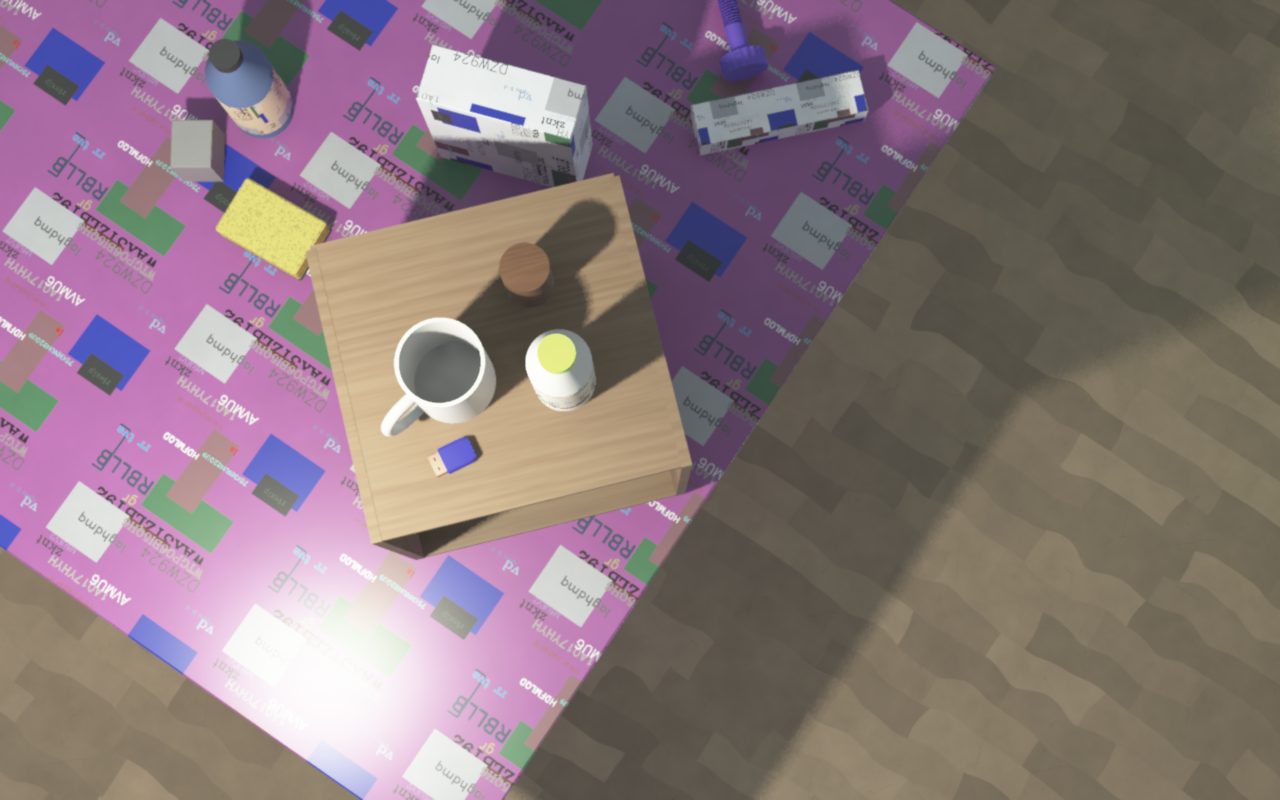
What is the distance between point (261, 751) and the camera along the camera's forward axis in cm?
250.1

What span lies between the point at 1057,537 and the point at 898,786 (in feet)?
1.378

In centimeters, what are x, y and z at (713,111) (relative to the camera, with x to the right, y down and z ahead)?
(7.6, -29.7, 182.6)

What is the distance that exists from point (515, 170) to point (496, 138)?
107 mm

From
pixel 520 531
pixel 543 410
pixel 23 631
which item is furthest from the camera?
pixel 23 631

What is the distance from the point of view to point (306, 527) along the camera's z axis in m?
1.807

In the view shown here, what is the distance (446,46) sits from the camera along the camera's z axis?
6.154 ft

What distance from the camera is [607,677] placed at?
2.513 m

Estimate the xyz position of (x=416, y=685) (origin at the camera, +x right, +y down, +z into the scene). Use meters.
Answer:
(-0.225, 0.287, 1.785)

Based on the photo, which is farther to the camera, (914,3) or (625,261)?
(914,3)

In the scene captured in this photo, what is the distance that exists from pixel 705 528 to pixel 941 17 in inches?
33.03

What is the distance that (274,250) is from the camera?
5.940ft

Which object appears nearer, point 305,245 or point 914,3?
point 305,245

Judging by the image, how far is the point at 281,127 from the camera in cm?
185.2

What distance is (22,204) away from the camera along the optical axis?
185.4 centimetres

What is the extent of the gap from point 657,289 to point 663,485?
0.205 metres

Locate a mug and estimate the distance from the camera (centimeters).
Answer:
(440, 375), 152.4 centimeters

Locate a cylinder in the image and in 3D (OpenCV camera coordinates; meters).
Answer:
[526, 274], at (-0.094, -0.104, 1.471)

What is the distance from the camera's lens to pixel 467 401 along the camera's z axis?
143.5cm
